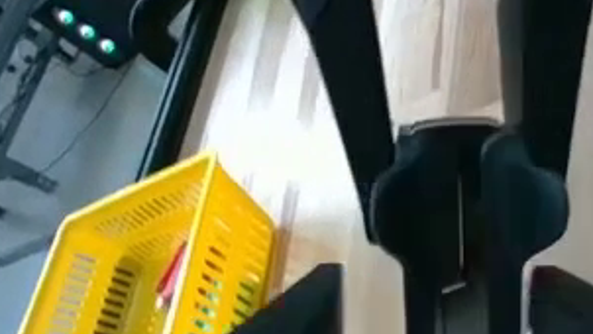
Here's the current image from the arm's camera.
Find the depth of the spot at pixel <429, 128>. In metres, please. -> 0.104 metres.
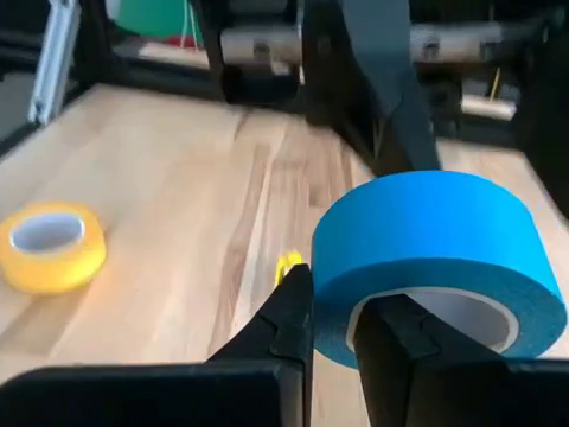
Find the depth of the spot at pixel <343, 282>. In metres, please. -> 0.081 metres.
